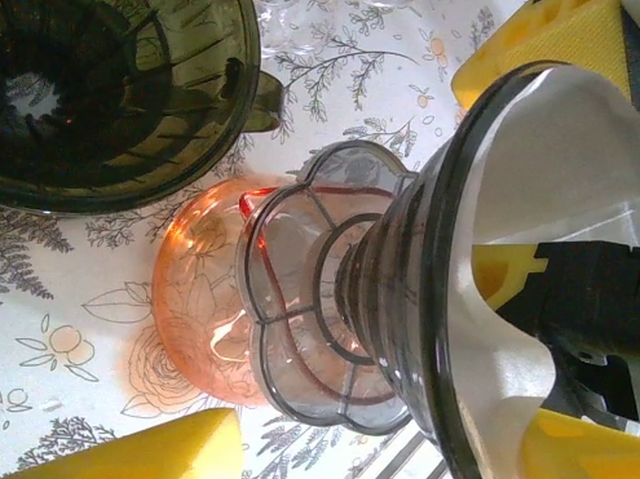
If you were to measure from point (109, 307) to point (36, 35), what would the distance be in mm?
104

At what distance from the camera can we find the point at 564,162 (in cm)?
12.4

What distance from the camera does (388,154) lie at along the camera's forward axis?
0.566 ft

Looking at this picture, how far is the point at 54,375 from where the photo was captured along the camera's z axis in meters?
0.196

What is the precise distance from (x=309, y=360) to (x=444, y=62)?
254 mm

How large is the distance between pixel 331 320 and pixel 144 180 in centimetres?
6.8

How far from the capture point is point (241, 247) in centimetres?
14.7

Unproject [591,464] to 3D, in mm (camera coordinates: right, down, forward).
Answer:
(38, 31, 67)

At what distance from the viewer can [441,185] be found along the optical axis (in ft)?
0.281

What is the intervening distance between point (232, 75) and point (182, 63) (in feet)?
0.078

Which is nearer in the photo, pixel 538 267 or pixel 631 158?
pixel 538 267

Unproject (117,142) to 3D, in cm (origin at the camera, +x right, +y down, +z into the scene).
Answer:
(-6.7, -3.2, 17.3)

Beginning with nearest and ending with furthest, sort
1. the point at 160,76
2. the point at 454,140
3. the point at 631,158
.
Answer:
the point at 454,140
the point at 631,158
the point at 160,76

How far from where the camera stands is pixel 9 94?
0.192 m

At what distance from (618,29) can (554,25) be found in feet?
0.058

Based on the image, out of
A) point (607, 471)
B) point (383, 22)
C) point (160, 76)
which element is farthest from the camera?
point (383, 22)

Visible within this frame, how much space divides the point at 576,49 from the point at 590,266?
8.5 cm

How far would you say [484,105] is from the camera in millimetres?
92

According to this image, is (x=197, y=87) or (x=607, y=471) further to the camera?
(x=197, y=87)

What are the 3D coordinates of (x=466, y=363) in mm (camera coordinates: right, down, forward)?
(24, 20, 81)

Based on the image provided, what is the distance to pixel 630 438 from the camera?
71 millimetres

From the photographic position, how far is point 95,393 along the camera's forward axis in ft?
0.668

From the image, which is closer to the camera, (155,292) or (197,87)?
(197,87)
